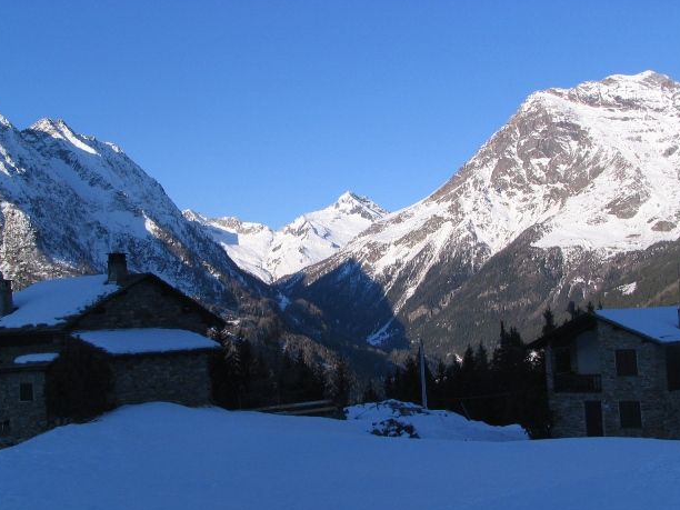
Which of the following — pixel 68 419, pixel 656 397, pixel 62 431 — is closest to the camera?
pixel 62 431

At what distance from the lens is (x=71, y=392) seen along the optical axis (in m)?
33.3

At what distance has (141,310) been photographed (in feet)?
126

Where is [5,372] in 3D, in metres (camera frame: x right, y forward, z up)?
(-13.96, 34.78, -4.91)

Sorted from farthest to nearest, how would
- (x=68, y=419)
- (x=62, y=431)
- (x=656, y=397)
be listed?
(x=656, y=397)
(x=68, y=419)
(x=62, y=431)

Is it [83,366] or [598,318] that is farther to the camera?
[598,318]

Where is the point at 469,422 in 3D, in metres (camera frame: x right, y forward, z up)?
(7.40, 47.74, -9.59)

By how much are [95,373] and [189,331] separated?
679cm

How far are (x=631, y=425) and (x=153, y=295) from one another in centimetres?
2426

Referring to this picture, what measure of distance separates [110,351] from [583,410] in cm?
2414

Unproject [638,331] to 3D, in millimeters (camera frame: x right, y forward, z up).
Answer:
(14744, 41294, -3788)

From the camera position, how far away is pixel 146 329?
125ft

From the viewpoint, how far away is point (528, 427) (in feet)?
147

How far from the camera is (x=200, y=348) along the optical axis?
121ft

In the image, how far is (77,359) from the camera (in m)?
33.8

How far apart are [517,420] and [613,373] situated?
14.9 metres

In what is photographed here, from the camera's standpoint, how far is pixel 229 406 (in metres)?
47.5

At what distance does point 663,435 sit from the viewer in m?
41.1

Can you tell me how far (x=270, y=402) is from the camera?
66.1 m

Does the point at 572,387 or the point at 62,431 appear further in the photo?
the point at 572,387

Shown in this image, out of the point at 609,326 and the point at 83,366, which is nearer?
the point at 83,366

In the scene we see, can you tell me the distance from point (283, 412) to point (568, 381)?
15.0 metres

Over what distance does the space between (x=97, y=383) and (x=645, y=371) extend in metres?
26.2
